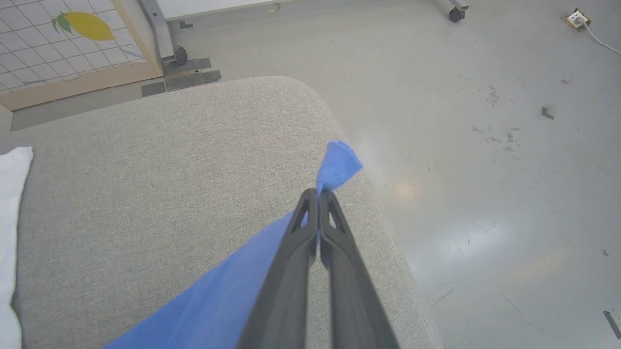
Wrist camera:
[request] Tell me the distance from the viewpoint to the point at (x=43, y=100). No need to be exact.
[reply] 72 cm
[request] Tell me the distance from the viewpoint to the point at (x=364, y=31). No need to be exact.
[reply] 99 cm
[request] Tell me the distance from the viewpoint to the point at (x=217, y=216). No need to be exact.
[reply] 26 cm
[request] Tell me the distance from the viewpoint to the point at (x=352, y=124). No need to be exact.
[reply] 80 cm
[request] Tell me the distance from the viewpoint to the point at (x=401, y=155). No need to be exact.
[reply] 76 cm
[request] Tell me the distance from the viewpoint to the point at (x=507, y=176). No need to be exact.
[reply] 76 cm
